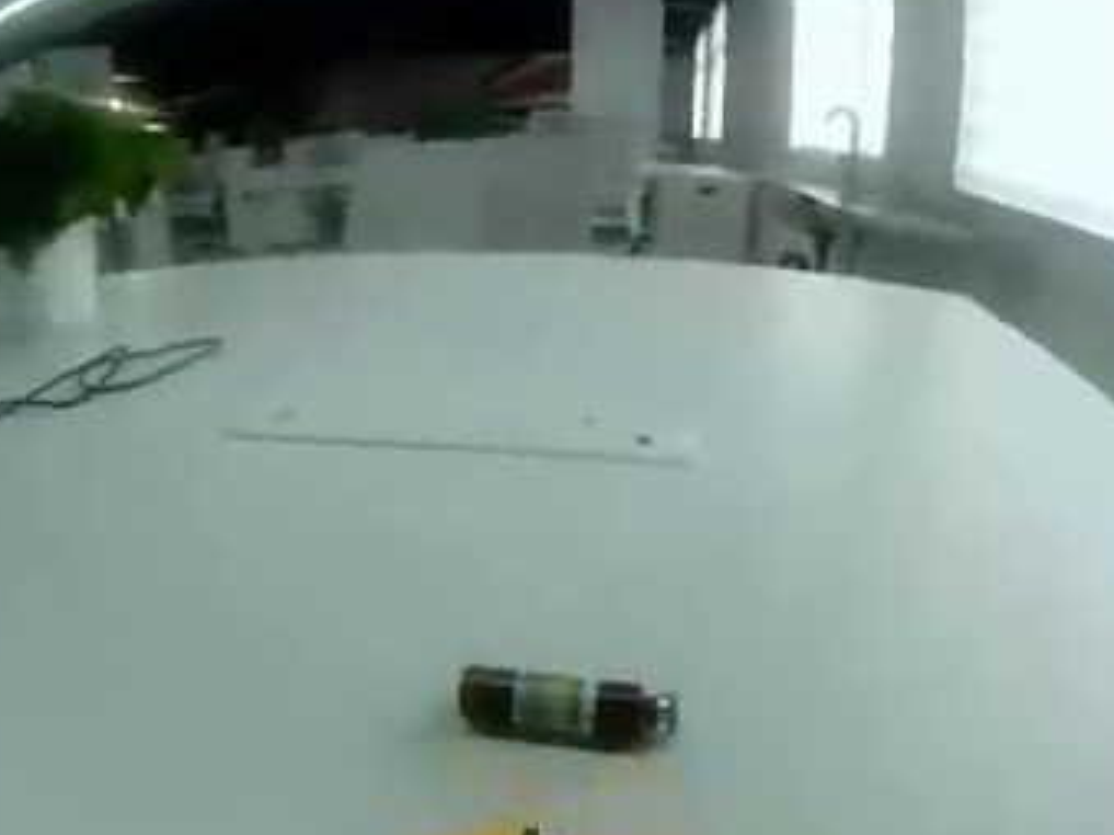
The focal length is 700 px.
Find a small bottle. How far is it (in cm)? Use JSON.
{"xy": [543, 708], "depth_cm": 20.9}
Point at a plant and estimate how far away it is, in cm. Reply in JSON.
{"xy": [47, 166], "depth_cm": 55.6}
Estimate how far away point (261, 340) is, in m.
0.590
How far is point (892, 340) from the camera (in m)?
0.612
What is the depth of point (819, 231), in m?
1.896
